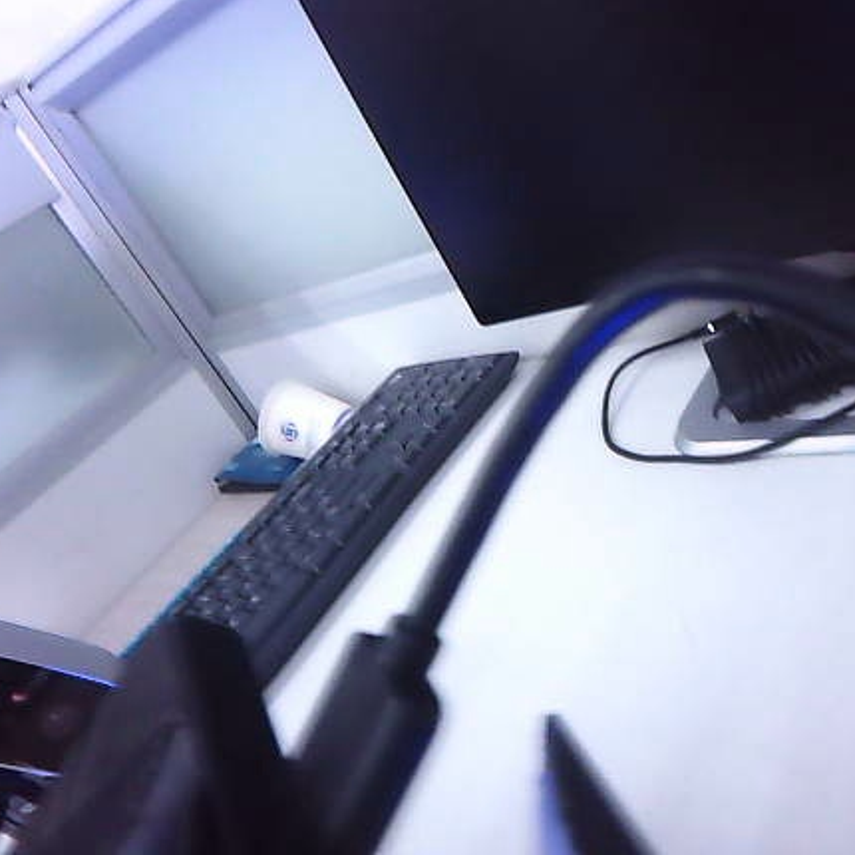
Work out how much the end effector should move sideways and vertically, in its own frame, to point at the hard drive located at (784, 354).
17.8 centimeters to the right, 16.5 centimeters down

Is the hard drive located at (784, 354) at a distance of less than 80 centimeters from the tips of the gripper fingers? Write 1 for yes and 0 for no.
1

